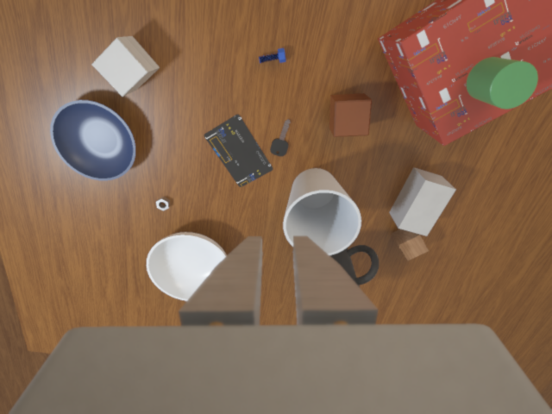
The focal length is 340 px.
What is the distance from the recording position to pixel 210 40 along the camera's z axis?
0.38 m

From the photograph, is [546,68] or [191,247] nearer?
[546,68]

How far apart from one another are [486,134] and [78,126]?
1.679ft

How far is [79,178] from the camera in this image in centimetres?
45.6

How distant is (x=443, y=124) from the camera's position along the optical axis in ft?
1.10

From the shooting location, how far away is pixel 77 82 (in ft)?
1.30

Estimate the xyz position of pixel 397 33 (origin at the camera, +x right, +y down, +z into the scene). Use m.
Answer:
(0.122, -0.174, 0.336)

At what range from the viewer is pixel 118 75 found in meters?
0.35

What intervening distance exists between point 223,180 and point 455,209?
329mm

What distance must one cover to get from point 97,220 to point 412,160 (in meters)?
0.45

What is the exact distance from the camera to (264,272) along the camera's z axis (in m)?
0.53

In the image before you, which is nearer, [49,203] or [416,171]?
[416,171]

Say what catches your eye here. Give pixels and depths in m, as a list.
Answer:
- key [280, 141]: 0.427 m
- box [453, 49]: 0.303 m
- block [125, 65]: 0.349 m
- card [238, 151]: 0.435 m
- cylinder [502, 82]: 0.277 m
- bolt [274, 57]: 0.375 m

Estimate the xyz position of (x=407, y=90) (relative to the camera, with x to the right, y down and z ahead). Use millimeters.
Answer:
(145, -127, 368)

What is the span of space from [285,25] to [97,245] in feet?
1.34

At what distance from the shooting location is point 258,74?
0.39 m

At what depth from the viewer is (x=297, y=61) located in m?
0.38

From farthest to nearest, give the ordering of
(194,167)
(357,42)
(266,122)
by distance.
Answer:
(194,167) → (266,122) → (357,42)
